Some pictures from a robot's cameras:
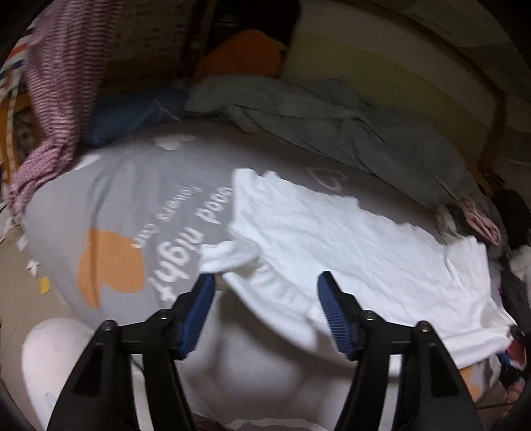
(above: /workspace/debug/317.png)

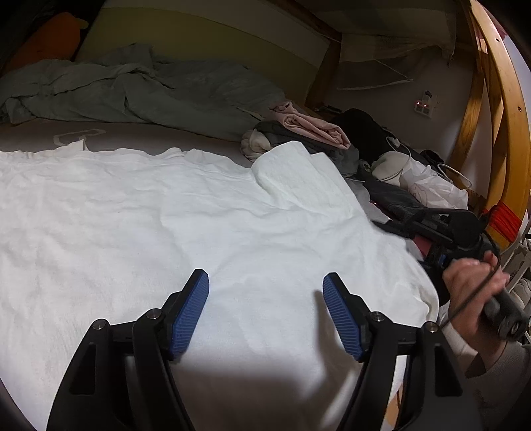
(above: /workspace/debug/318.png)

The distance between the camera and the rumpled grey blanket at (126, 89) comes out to 36.5 centimetres.
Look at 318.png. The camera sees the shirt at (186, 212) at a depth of 15.4 centimetres.
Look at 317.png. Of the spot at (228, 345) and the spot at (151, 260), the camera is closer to the spot at (228, 345).
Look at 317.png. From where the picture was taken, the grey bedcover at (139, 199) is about 26.7 centimetres away.
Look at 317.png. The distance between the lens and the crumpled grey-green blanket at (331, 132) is 62.0 centimetres.
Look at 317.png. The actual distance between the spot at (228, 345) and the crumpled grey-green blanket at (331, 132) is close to 67.3 centimetres.
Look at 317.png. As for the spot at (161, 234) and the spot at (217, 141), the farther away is the spot at (217, 141).
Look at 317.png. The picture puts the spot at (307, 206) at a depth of 34.0 centimetres.
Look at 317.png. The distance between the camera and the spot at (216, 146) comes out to 47.8 centimetres.
